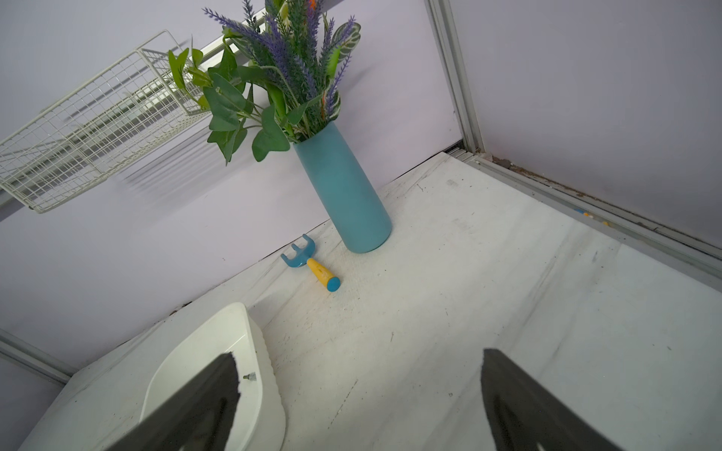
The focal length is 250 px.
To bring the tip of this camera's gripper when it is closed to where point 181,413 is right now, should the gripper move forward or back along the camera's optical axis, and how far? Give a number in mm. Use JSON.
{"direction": "back", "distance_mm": 28}

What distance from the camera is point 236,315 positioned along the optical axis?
0.43 meters

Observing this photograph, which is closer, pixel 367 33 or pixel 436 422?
pixel 436 422

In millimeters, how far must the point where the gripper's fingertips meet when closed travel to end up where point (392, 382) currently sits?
224

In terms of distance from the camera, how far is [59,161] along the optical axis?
0.46 m

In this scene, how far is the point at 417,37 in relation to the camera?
0.51 meters

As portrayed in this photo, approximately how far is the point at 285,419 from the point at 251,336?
0.10 metres

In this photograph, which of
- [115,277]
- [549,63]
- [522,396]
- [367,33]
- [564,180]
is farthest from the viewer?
[115,277]

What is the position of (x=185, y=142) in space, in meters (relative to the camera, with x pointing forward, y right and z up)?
(0.508, -0.345, 0.146)

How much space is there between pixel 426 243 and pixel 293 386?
0.27 meters

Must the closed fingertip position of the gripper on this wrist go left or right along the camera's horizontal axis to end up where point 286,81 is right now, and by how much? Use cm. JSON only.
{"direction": "left", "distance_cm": 8.5}

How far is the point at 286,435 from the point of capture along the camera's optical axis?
0.29 meters

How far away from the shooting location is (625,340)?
218 millimetres

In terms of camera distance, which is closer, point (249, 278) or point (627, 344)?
point (627, 344)

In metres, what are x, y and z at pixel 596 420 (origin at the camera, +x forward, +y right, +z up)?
(0.192, 0.182, -0.142)

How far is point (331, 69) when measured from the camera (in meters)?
0.35

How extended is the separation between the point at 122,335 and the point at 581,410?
0.93 metres

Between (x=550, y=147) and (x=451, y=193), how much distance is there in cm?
16.7

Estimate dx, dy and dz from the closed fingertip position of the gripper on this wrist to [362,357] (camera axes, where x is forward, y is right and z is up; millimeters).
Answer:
(224, 6, -111)

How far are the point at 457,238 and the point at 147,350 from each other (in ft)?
2.33

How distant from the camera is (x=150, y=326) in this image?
0.67m

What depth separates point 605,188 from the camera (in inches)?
14.28

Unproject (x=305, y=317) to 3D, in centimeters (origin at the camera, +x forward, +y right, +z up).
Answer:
(42.0, -8.4, -15.1)

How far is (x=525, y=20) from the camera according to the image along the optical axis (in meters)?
0.35

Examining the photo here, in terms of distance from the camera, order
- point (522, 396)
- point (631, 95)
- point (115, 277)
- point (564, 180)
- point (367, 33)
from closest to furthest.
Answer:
point (522, 396)
point (631, 95)
point (564, 180)
point (367, 33)
point (115, 277)

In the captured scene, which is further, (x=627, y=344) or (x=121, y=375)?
(x=121, y=375)

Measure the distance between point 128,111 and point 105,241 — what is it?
10.97 inches
